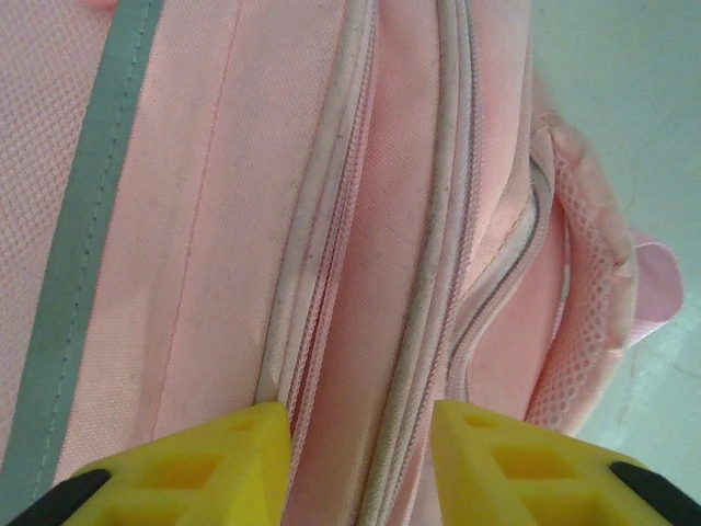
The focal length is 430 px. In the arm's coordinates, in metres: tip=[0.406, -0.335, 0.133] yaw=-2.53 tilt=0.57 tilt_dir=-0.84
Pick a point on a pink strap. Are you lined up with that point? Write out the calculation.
Pink strap: pixel (661, 289)
Spot straight below the gripper: (358, 421)
Error right in the picture ≈ 0.113 m
Error up in the picture ≈ 0.031 m
Picture right, in the arm's axes = (cos(yaw), sin(yaw)) = (cos(-2.53), sin(-2.53)) = (-0.819, -0.574)
Picture up, in the arm's axes = (-sin(yaw), cos(yaw)) = (0.574, -0.819)
Move = error right * picture right + error up * picture up = 0.113 * (-0.819, -0.574) + 0.031 * (0.574, -0.819) = (-0.075, -0.090) m
Goal = tip + move = (0.406, -0.335) + (-0.075, -0.090) = (0.331, -0.425) m
Distance to move = sqrt((-0.075)^2 + (-0.090)^2) = 0.117 m
Lined up (within 0.02 m)? 0.117 >= 0.02, so no
